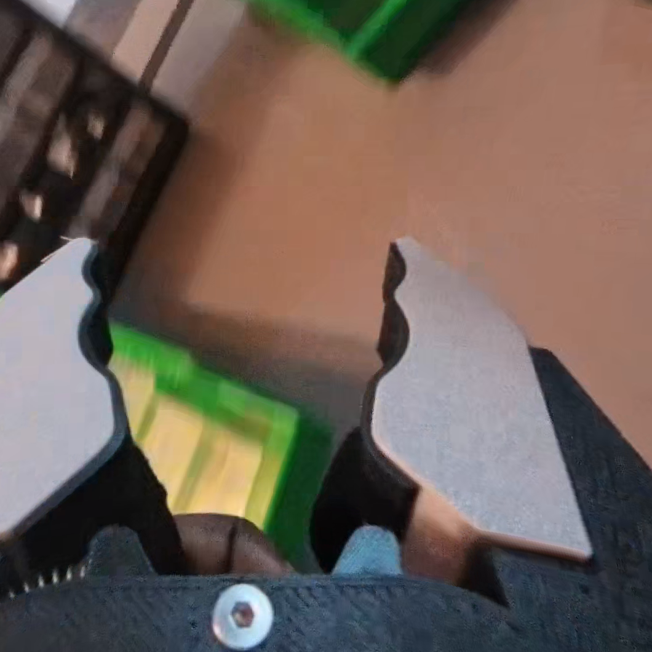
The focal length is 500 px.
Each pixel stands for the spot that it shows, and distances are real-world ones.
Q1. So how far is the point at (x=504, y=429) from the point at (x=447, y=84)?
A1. 25.9 centimeters

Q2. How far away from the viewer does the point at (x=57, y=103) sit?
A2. 35.0 centimeters

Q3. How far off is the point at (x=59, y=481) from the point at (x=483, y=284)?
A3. 20.7 centimeters

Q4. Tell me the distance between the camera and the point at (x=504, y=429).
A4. 8.1 centimeters

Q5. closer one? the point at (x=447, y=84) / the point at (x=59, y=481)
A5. the point at (x=59, y=481)

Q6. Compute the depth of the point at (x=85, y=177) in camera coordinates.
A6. 38.3 centimeters

